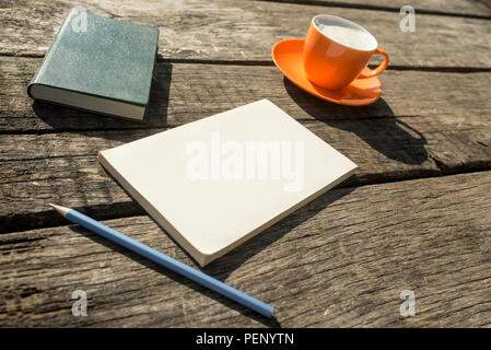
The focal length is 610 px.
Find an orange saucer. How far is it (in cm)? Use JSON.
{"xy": [297, 77], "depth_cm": 60.2}
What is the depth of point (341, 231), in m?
0.450
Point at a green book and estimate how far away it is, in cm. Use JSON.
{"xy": [98, 66], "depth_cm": 50.6}
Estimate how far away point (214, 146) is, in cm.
47.8
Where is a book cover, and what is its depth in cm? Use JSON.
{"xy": [226, 176], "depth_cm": 45.6}
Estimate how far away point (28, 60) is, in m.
0.533
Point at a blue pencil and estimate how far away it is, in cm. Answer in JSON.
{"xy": [165, 260], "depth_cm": 39.8}
